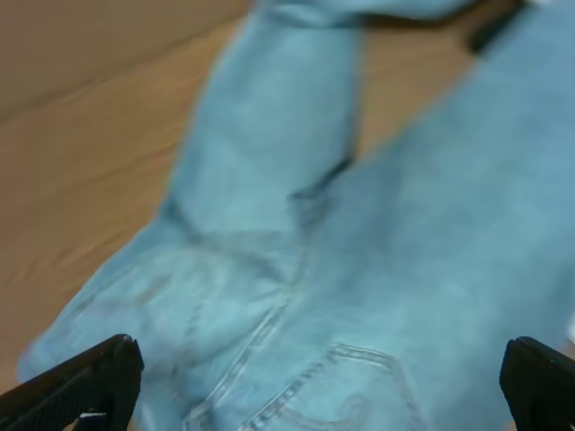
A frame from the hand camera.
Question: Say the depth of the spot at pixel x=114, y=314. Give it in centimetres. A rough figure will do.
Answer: 46 cm.

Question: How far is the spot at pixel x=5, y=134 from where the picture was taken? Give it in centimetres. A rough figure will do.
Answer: 63 cm.

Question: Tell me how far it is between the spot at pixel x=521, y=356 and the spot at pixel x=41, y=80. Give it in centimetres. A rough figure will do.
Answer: 68 cm.

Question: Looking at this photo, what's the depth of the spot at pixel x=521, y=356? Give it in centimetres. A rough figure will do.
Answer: 8 cm.

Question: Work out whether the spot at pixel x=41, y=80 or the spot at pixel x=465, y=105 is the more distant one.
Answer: The spot at pixel x=41, y=80.

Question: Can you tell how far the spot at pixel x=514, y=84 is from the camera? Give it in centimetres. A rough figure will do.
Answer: 37 cm.

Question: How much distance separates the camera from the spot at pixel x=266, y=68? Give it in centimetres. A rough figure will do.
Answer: 50 cm.

